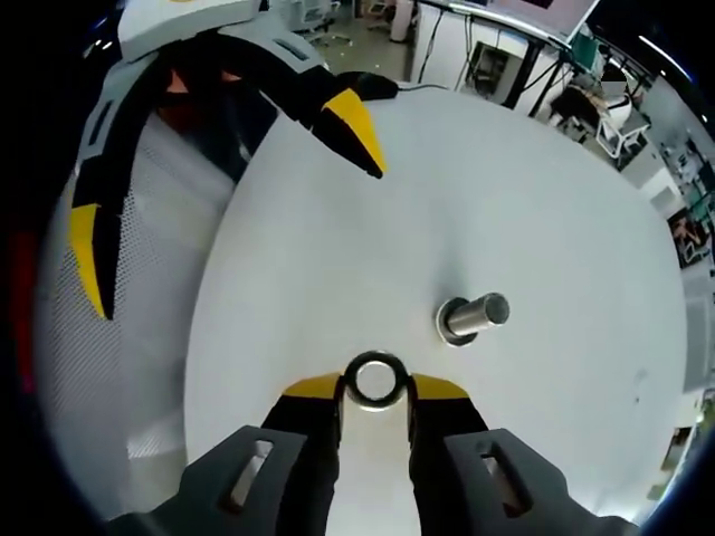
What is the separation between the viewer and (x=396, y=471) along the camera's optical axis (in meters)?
0.135

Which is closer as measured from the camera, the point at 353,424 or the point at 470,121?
the point at 353,424

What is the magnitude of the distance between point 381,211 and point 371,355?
128 mm

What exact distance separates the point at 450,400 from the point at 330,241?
0.153 m

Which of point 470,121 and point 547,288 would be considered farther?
point 470,121

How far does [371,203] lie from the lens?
207 millimetres

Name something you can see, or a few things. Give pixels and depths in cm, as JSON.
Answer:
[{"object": "big bolt", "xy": [475, 313], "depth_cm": 12.4}, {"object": "shiny round metal washer", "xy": [374, 359], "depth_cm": 12.7}]

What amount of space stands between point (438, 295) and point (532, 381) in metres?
0.123

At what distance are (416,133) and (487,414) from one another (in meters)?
0.300

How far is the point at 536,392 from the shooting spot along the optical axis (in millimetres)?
152

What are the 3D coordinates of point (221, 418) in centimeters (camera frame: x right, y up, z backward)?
(-12.3, -12.3, -14.4)

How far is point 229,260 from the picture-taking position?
0.189 meters

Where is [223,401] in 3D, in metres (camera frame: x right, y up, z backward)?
(-0.119, -0.107, -0.149)

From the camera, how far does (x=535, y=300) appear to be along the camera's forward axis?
0.180 meters

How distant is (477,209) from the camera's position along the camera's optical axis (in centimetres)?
20.9

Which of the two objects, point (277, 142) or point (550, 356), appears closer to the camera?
point (550, 356)

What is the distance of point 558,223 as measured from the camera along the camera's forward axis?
209 mm

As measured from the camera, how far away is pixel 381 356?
0.127 m
